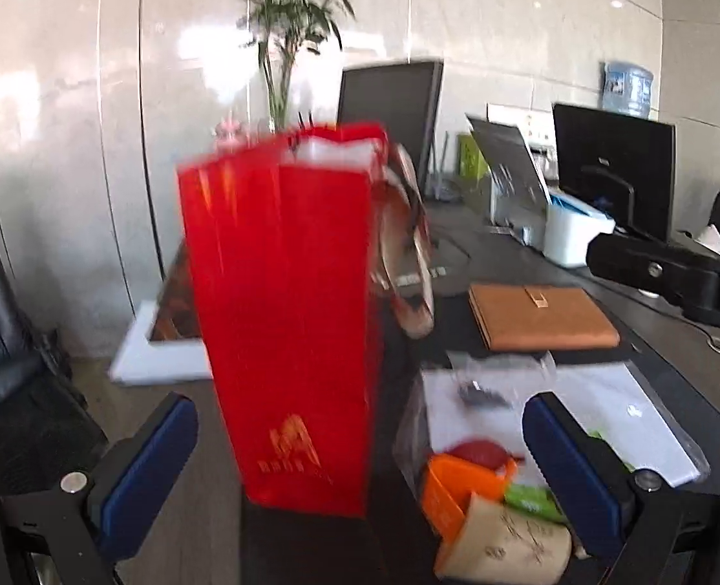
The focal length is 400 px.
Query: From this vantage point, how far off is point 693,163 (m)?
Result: approx. 1.556 m
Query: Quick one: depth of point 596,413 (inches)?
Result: approx. 15.4 in
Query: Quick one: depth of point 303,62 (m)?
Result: approx. 1.253 m
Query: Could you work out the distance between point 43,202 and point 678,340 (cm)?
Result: approx. 201.4 cm
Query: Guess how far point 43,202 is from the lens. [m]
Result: approx. 1.208 m
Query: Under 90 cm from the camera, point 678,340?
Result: yes
